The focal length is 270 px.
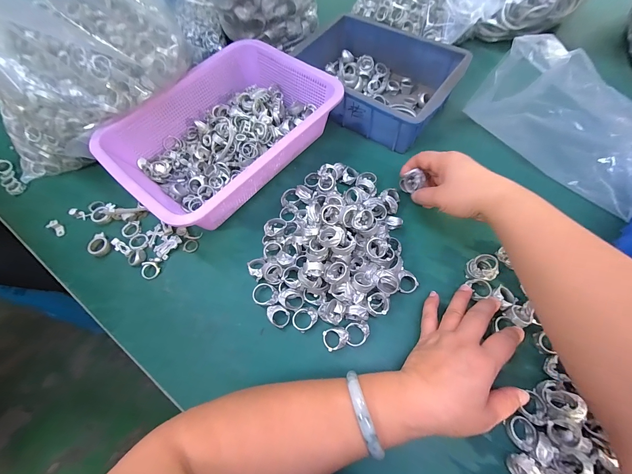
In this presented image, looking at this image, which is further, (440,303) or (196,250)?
(196,250)

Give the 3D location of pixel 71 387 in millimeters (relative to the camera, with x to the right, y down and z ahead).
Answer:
(-848, 524, 938)

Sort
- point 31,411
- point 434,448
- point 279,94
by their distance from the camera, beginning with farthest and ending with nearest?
point 31,411 → point 279,94 → point 434,448

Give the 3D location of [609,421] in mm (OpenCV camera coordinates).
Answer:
(190, 119, 174)

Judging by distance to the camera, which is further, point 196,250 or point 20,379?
point 20,379

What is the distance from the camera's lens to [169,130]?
0.416 m

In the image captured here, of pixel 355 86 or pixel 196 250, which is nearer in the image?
pixel 196 250

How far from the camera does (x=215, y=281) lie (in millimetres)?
345

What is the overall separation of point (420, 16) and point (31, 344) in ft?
4.917

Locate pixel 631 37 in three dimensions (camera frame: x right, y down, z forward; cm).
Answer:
(54.2, -34.4, 46.5)

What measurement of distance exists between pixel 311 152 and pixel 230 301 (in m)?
0.252

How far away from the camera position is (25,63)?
336mm

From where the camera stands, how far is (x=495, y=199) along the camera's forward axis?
25.8 centimetres

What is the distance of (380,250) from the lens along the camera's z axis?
31.7 centimetres

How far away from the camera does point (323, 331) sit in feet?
0.984

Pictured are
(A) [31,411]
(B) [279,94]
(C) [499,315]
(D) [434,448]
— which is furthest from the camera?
(A) [31,411]

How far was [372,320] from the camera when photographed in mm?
308

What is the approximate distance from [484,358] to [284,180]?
32.6 centimetres

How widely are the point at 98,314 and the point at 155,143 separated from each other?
0.251 metres

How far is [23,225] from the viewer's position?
39.0 centimetres

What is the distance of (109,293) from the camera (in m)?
0.343

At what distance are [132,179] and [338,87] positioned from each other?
0.294 metres

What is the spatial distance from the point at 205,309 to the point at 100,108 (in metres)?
0.293
